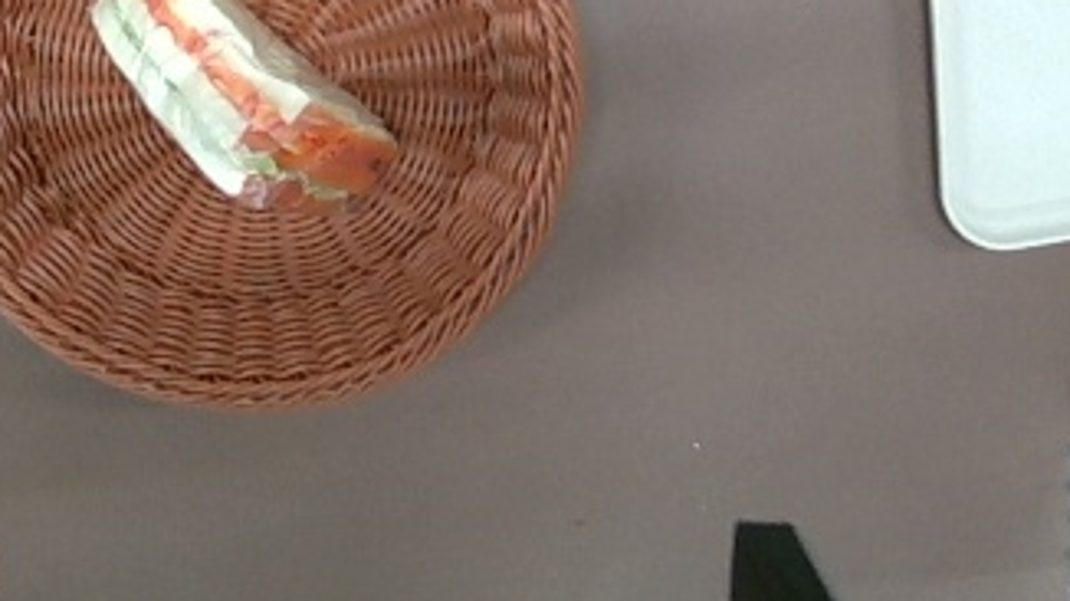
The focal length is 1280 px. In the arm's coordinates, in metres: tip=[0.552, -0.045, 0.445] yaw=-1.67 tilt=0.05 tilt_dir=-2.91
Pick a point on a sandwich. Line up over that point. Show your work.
Sandwich: at (237, 77)
Going straight down, the gripper lands at: (414, 49)
Offset right in the image ~ -0.067 m
Offset up in the image ~ 0.004 m
Image right, in the arm's axes = (cos(yaw), sin(yaw)) = (cos(-1.67), sin(-1.67)) = (-0.099, -0.995)
Image up, in the arm's axes = (-sin(yaw), cos(yaw)) = (0.995, -0.099)
Move = offset right * image right + offset up * image up = -0.067 * (-0.099, -0.995) + 0.004 * (0.995, -0.099) = (0.011, 0.066) m
New position = tip + move = (0.552, -0.045) + (0.011, 0.066) = (0.563, 0.021) m
Distance to move = sqrt(0.011**2 + 0.066**2) = 0.067 m
Lined up already (within 0.02 m)? 0.067 >= 0.02, so no
